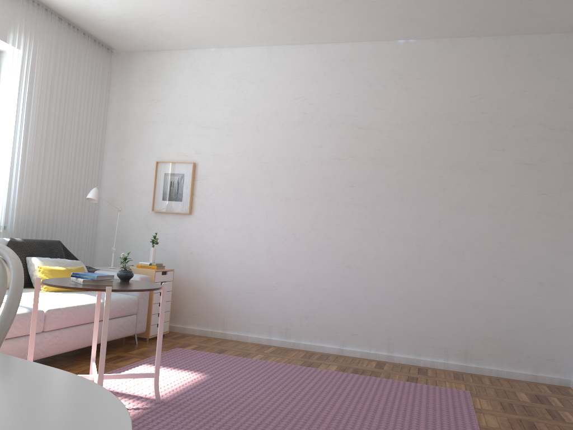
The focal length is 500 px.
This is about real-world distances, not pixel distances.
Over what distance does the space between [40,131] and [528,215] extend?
429 centimetres

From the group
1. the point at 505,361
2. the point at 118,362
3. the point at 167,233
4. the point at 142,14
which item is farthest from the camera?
the point at 167,233

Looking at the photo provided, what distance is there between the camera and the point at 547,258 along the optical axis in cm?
409

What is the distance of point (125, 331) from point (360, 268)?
6.88 feet

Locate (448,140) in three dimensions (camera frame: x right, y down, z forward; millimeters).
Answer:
(1427, -730, 4371)

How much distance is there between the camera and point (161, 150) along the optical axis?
17.0 ft

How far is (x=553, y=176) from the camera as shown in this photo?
412 cm

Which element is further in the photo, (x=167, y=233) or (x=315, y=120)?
(x=167, y=233)

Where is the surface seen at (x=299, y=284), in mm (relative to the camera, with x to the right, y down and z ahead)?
(124, 569, 4675)

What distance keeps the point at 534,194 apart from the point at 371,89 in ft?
5.54

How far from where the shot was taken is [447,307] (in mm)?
4287

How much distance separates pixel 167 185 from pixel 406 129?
243 centimetres

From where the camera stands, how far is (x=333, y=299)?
4.57 meters

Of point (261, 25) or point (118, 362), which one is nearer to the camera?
point (118, 362)

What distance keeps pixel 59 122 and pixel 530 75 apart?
4.24 metres

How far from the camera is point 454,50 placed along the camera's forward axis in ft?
14.5

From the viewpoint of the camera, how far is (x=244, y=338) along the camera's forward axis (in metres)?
4.78

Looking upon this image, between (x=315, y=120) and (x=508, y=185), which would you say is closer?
(x=508, y=185)

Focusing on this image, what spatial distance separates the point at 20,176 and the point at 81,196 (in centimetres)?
77

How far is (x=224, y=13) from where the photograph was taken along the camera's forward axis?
169 inches

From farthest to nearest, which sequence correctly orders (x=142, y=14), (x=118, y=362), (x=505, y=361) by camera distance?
1. (x=142, y=14)
2. (x=505, y=361)
3. (x=118, y=362)

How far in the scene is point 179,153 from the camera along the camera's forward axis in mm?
5125

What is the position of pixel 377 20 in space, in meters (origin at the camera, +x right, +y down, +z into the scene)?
(0.77, -1.72, 4.19)
